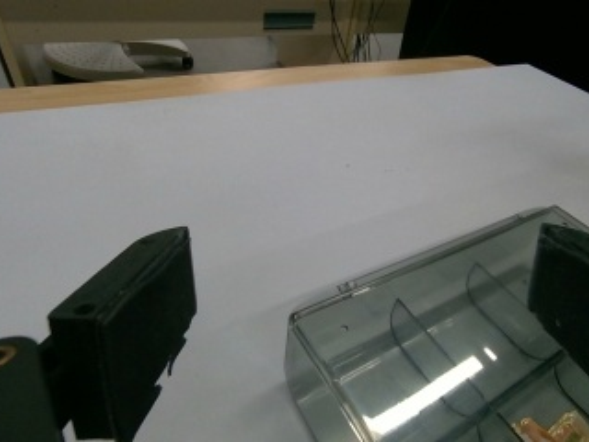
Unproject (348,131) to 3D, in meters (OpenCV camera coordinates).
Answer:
(0.051, -0.084, 0.372)

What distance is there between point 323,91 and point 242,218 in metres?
0.230

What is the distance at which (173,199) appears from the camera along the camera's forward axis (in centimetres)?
27.2

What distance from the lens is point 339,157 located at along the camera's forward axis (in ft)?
1.101

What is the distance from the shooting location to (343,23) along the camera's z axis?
59.69 inches

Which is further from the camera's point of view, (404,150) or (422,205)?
(404,150)

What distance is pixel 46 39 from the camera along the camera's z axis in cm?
118.0

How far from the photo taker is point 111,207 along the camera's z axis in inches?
10.24

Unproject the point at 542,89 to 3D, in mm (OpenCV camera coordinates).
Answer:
(343, -183, 530)

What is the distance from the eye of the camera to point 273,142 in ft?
1.123

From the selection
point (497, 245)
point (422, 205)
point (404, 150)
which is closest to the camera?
point (497, 245)

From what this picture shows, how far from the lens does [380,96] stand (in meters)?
0.445

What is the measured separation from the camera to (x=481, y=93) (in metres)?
0.491

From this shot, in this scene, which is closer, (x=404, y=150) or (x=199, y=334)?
(x=199, y=334)

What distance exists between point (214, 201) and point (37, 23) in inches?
47.99

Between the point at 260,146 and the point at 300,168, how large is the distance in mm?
43

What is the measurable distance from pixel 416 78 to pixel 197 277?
411 millimetres

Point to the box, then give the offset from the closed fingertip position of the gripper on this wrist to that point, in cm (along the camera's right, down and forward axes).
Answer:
(426, 350), offset (5.1, 5.9, 8.8)
